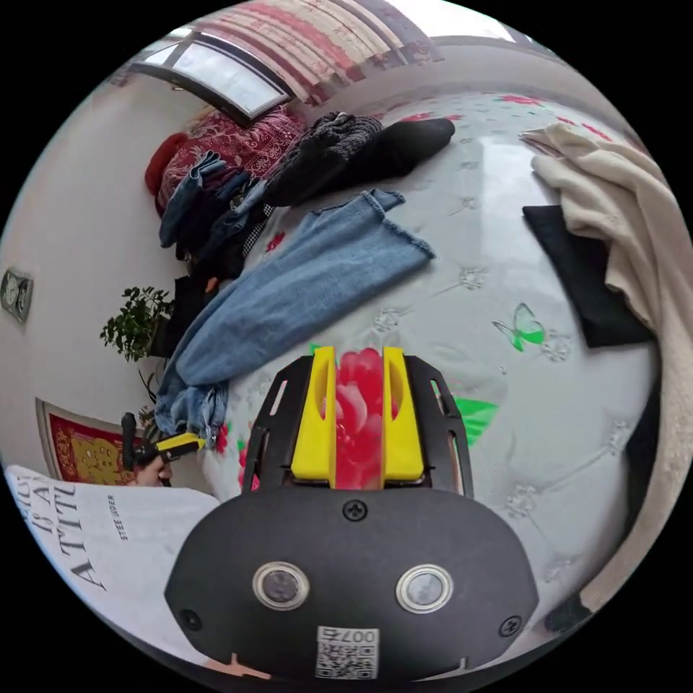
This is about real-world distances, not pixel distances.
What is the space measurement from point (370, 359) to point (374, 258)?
141 mm

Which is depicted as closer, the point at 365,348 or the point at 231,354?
the point at 365,348

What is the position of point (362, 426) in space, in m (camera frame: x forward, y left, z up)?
(0.208, -0.017, -0.079)

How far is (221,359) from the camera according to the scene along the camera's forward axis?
366mm

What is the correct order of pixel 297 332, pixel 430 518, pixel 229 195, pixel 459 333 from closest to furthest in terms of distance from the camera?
pixel 430 518 → pixel 459 333 → pixel 297 332 → pixel 229 195

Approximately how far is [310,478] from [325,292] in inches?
10.23

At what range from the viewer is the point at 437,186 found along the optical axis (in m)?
0.25

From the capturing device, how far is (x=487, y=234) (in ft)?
0.61

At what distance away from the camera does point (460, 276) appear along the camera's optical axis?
0.20 meters

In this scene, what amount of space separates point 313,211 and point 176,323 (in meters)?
0.64

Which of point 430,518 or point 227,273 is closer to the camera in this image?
point 430,518

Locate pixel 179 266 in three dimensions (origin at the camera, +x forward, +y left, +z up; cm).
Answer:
(99.9, 111.4, 58.1)

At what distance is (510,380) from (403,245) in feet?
0.68

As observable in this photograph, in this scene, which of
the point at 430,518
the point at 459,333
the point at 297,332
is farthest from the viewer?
the point at 297,332

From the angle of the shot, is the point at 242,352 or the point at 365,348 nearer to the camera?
the point at 365,348

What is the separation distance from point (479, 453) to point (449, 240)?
0.24 metres

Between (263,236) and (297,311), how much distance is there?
0.48 meters

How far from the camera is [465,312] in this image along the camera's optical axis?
0.18 meters

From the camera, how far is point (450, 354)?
180mm

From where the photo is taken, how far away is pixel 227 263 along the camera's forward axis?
1.849 feet

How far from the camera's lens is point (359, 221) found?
29.5 centimetres

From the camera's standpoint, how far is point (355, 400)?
222 millimetres

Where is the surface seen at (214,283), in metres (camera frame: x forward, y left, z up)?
(0.650, 0.507, 0.267)
